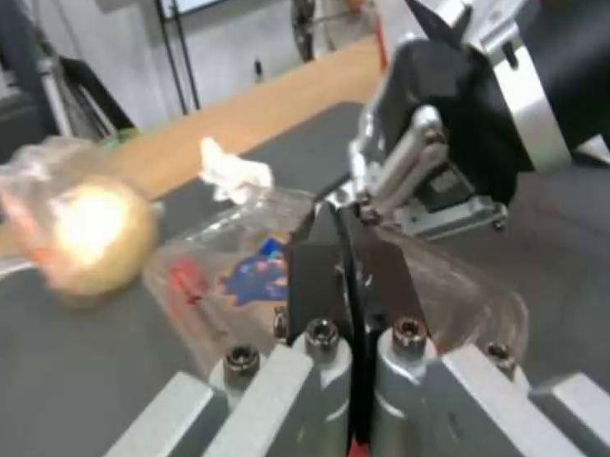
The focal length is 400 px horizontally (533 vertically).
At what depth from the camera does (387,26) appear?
41.0 centimetres

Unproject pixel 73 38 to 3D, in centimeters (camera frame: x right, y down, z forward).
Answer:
(-151.2, -93.1, 259.6)

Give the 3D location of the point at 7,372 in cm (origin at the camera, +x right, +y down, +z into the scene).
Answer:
(-19.6, 7.1, 26.0)

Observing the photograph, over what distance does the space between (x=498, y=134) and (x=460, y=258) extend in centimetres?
9.6

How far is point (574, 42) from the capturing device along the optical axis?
14.4 centimetres

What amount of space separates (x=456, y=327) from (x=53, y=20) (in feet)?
9.648

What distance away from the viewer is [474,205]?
19.5cm

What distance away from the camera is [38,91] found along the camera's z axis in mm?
702

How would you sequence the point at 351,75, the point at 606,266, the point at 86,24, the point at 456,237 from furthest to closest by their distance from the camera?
the point at 86,24
the point at 351,75
the point at 456,237
the point at 606,266

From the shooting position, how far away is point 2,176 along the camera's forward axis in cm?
28.0

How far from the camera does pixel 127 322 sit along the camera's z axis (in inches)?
10.81

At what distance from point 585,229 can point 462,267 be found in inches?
3.18

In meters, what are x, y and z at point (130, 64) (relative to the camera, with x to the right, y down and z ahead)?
(-1.234, -0.871, 2.834)

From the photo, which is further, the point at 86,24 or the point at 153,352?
the point at 86,24

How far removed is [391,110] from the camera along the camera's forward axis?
170 mm

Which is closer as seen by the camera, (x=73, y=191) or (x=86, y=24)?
(x=73, y=191)

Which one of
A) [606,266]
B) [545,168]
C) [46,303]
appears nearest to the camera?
[545,168]

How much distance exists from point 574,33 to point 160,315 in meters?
0.254

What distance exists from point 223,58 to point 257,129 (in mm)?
2914

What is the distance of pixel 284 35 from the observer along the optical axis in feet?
11.515

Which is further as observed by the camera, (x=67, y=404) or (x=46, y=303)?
(x=46, y=303)

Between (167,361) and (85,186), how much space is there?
0.133 metres

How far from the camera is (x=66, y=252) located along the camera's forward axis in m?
0.275
